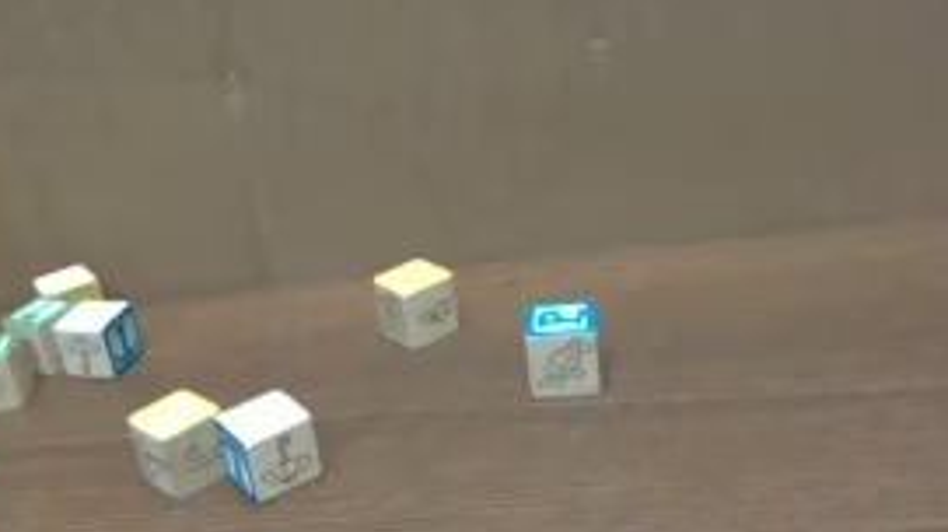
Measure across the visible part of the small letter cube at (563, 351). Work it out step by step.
Real span ~ 4.1 cm
Edges: (563, 302), (563, 397)
Apparent span = 397 - 302 = 95 px
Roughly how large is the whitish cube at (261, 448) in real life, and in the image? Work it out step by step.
Real span ~ 3.8 cm
Edges: (224, 464), (312, 429)
Apparent span = sqrt((312 - 224)**2 + (464 - 429)**2) = 95 px
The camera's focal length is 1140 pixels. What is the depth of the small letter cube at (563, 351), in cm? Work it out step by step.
Depth = focal length * real span / apparent span = 1140 * 4.1 / 95 = 49.2 cm
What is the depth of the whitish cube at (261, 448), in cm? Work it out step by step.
Depth = focal length * real span / apparent span = 1140 * 3.8 / 95 = 45.6 cm
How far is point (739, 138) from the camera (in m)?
0.584
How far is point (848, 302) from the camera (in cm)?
52.0
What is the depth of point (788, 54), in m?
0.561
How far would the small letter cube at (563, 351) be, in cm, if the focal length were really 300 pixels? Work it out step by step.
Depth = focal length * real span / apparent span = 300 * 4.1 / 95 = 12.9 cm
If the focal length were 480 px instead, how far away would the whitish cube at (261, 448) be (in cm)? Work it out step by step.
Depth = focal length * real span / apparent span = 480 * 3.8 / 95 = 19.2 cm
